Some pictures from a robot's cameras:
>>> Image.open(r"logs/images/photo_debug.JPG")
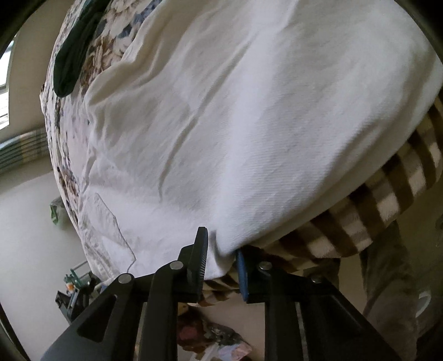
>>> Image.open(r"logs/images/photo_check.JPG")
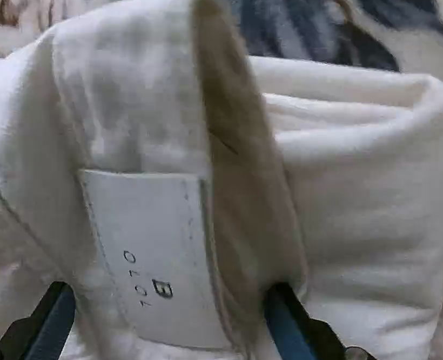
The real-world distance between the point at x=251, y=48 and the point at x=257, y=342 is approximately 115 millimeters.
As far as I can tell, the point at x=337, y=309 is 117 millimeters from the camera.
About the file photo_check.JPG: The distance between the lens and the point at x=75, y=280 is 112 millimeters.
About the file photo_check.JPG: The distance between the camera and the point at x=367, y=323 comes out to 112 millimeters.
